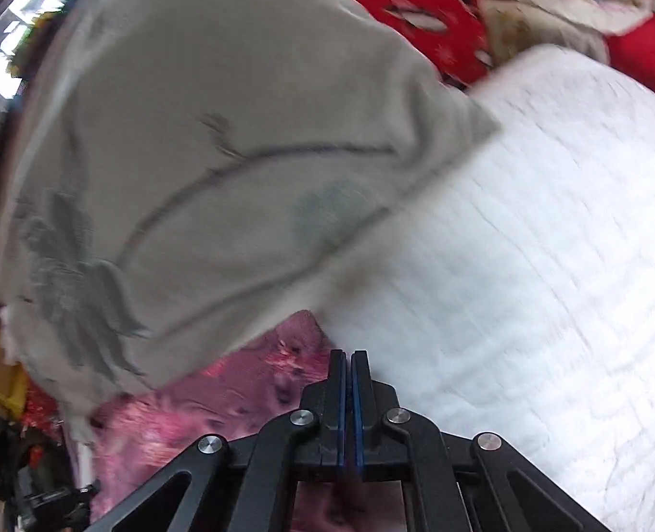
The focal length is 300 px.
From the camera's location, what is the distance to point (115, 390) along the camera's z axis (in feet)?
0.679

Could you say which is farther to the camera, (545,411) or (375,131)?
(375,131)

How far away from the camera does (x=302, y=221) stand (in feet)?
0.495

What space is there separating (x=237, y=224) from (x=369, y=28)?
4.91 inches

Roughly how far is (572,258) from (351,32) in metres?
0.146

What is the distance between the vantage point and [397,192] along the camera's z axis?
15.5 cm

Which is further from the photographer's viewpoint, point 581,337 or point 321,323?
point 321,323

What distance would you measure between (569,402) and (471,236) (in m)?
0.088

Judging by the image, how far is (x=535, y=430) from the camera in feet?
0.242

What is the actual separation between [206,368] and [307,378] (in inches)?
3.53

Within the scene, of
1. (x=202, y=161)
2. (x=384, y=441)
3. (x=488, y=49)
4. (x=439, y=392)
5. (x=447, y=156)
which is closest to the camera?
(x=384, y=441)

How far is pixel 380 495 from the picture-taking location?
9.2 centimetres

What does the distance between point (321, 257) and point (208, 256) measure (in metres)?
0.064

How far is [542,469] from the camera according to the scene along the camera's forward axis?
64mm

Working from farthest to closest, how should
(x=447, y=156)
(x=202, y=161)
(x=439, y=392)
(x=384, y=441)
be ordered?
1. (x=447, y=156)
2. (x=202, y=161)
3. (x=439, y=392)
4. (x=384, y=441)

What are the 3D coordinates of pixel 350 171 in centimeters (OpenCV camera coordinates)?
(1.1, -4.6, 14.1)

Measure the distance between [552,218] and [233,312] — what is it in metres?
0.182

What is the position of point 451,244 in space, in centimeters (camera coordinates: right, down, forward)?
(6.0, -1.1, 13.5)

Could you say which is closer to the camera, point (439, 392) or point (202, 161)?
point (439, 392)

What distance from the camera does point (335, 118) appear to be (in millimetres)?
127

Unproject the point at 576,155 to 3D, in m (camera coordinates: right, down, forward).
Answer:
(0.132, -0.062, 0.108)

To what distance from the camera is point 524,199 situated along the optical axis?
0.392 feet

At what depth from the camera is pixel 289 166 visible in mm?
134
